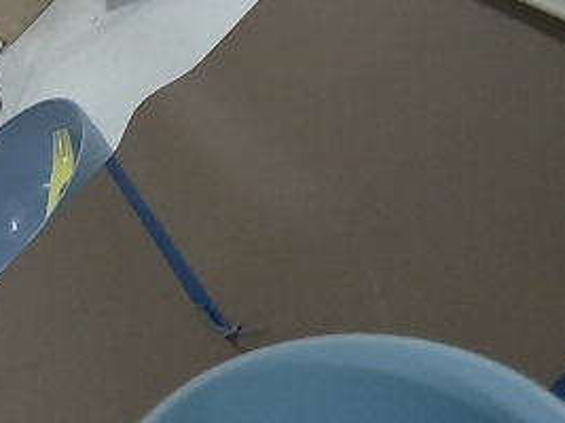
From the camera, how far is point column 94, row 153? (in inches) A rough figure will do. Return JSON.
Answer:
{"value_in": 30}
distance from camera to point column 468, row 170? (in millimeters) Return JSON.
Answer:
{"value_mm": 476}
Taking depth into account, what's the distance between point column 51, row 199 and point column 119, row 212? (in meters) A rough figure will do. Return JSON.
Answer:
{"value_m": 0.21}
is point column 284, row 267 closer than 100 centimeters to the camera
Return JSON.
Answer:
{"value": true}
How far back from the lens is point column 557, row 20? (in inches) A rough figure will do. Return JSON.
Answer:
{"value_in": 19}
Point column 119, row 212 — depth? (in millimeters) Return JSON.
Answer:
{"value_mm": 654}
